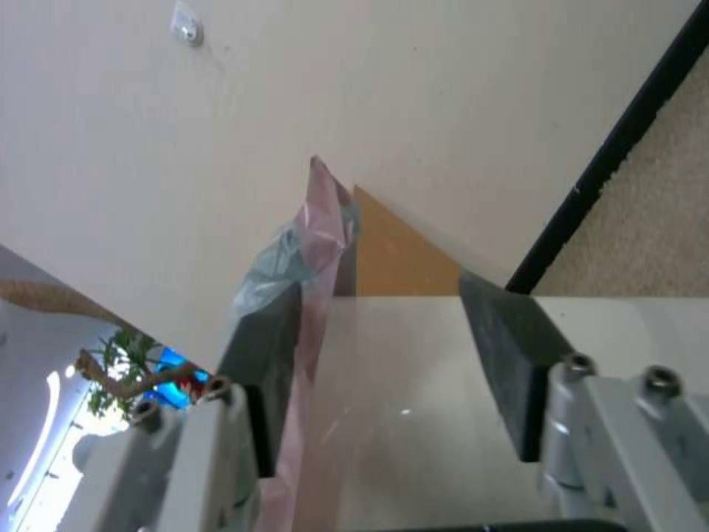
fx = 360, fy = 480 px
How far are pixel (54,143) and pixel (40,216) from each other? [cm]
around 14.8 cm
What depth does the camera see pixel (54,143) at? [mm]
around 747 mm
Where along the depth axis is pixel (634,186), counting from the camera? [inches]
around 26.3 in
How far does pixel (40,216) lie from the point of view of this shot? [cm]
around 80.7 cm
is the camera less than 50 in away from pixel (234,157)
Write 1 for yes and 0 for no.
1
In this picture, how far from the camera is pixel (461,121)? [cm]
around 69.8 cm
